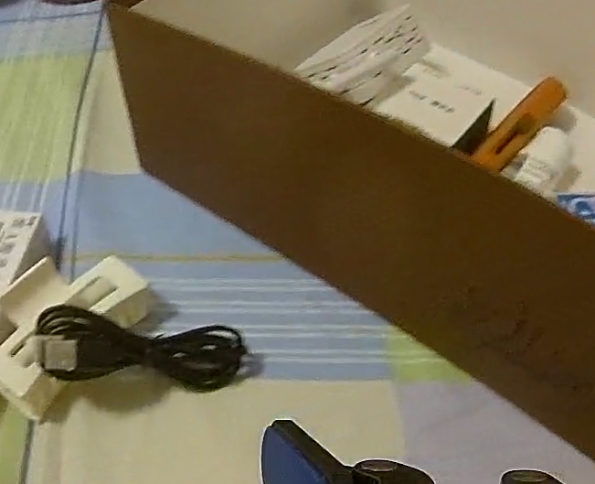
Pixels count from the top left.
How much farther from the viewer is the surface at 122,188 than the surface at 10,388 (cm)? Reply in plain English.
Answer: By about 12.6 centimetres.
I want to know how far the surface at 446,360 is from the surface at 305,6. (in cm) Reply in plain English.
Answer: That's roughly 27.4 centimetres.
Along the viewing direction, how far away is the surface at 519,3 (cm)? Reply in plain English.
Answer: Roughly 43.4 centimetres.
